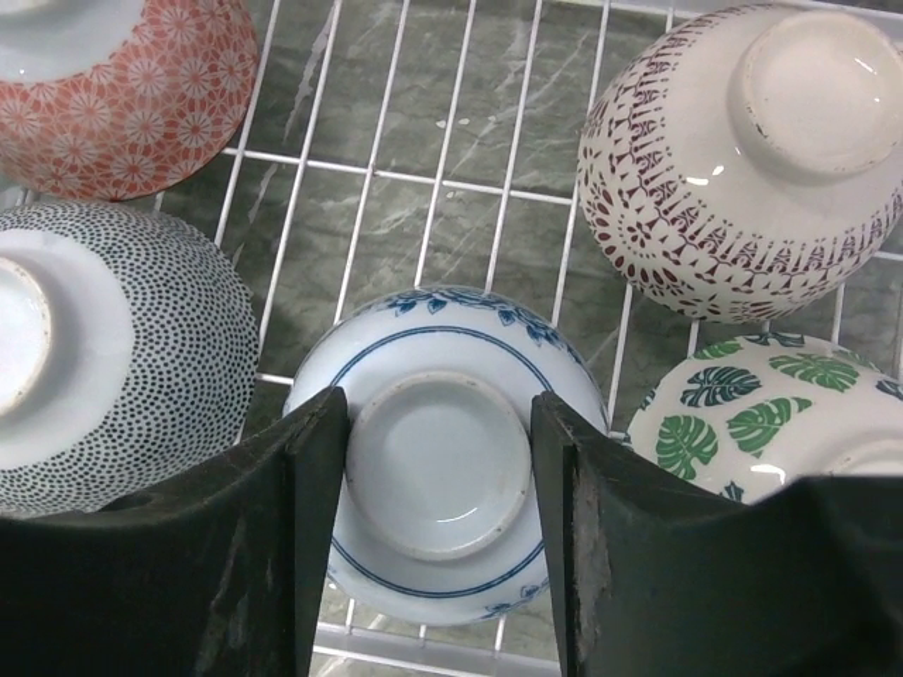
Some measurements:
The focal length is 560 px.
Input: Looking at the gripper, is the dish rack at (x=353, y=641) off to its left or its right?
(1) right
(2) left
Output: (2)
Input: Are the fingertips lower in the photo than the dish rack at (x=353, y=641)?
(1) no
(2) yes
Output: (1)
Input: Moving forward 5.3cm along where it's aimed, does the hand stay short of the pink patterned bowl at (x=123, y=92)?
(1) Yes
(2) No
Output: (1)
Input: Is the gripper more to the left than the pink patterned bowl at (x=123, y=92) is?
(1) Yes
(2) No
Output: (2)
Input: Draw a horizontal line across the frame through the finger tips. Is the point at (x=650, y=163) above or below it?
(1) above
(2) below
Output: (1)
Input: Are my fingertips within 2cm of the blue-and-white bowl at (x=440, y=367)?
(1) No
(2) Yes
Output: (2)
